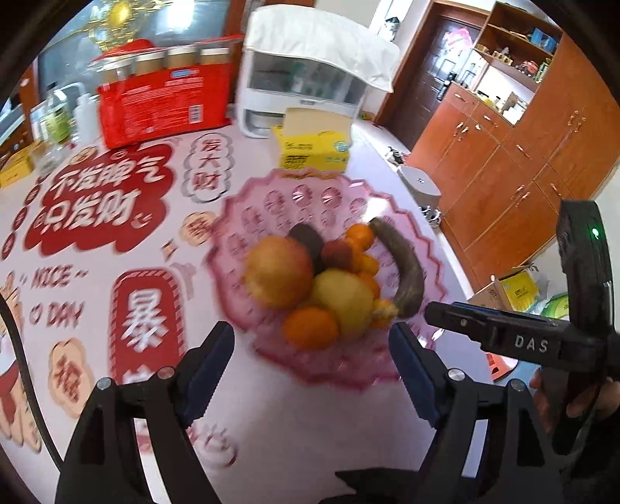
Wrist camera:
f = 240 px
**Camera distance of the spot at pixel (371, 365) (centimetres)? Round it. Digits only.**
20

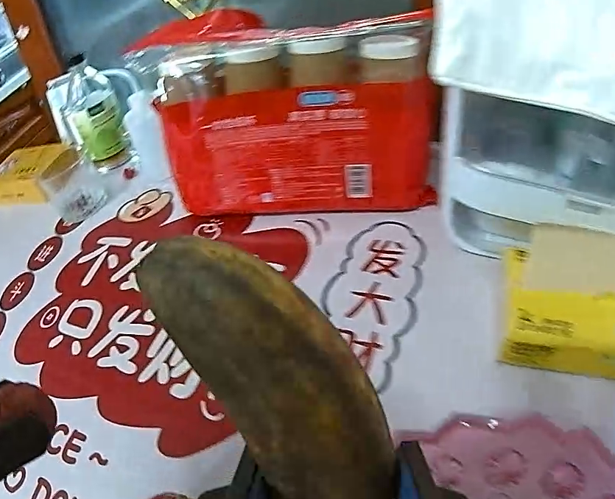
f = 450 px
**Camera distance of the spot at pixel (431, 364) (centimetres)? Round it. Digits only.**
36

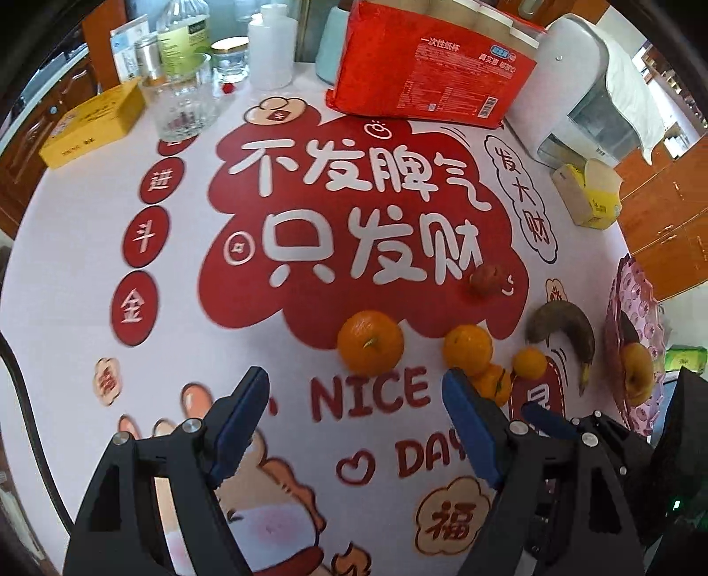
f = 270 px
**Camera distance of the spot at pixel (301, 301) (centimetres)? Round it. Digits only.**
20

